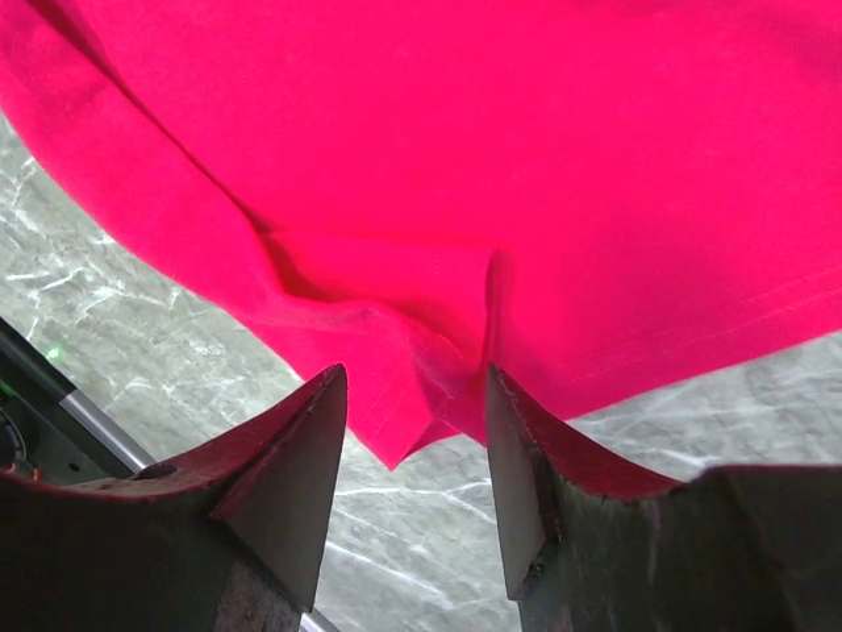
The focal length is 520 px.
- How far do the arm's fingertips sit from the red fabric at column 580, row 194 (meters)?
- 0.071 meters.
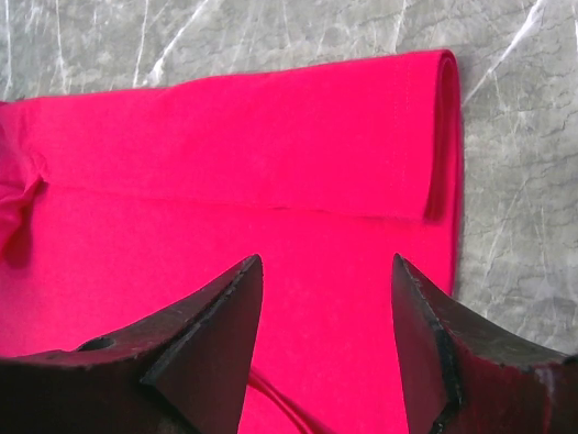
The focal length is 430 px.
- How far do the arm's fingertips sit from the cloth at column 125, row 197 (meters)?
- 0.271 meters.
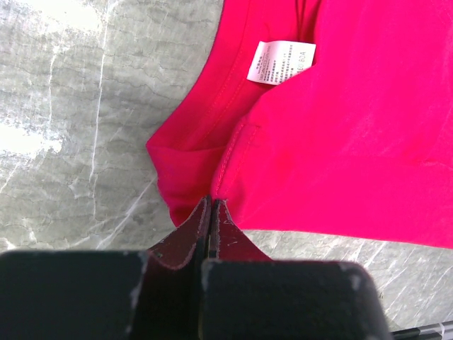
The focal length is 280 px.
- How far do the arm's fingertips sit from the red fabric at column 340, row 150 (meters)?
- 0.136 meters.
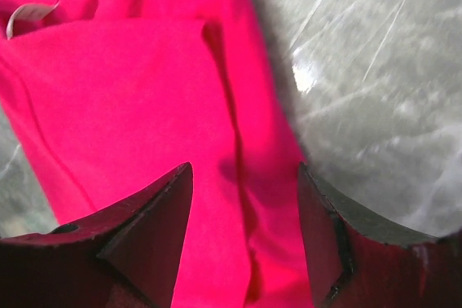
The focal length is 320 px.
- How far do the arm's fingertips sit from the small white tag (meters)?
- 0.171 meters.
